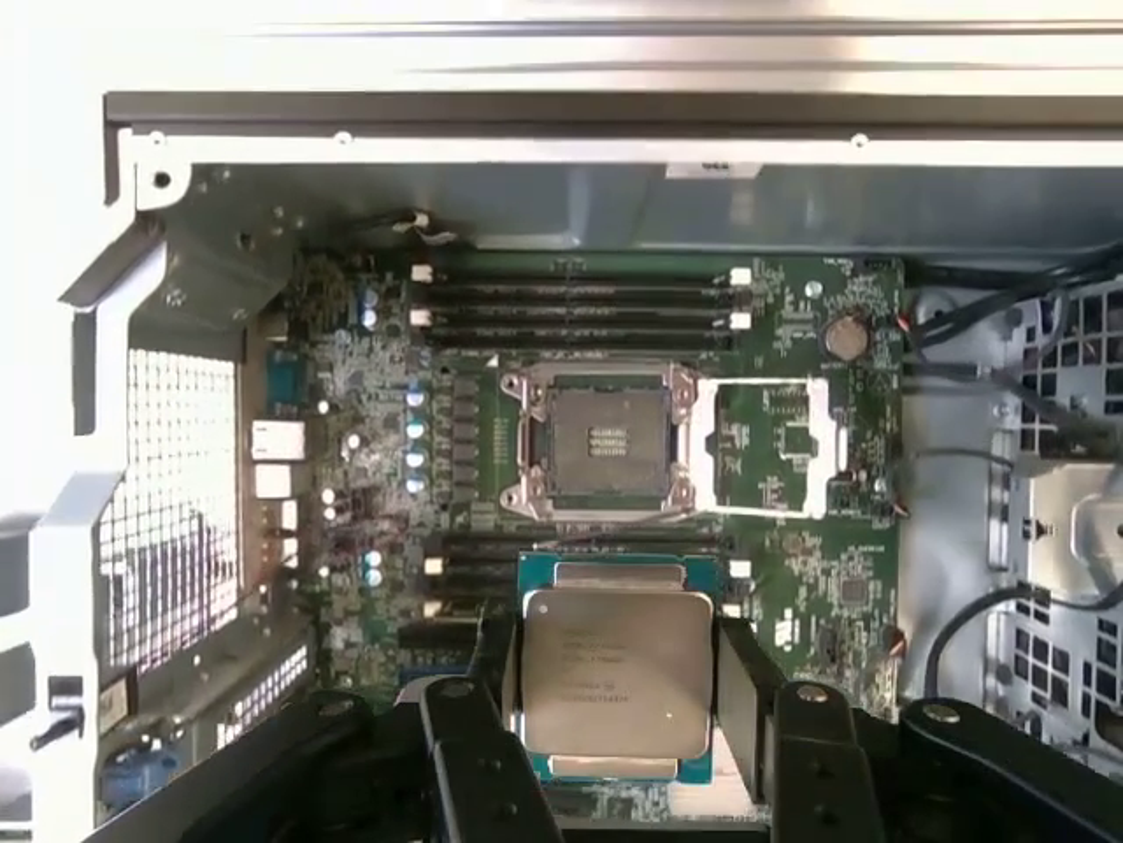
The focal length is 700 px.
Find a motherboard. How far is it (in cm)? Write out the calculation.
Position in the image: (513, 403)
Opposite edges: (316, 473), (893, 487)
Span in pixels = √((893 - 316)² + (487 - 473)²) = 577 px
Actual span ≈ 28.2 cm
Depth = focal length · actual span / span in pixels = 700 · 28.2 / 577 = 34.2 cm
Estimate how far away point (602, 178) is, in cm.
23.4
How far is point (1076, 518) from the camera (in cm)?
25.6
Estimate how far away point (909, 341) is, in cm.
34.8
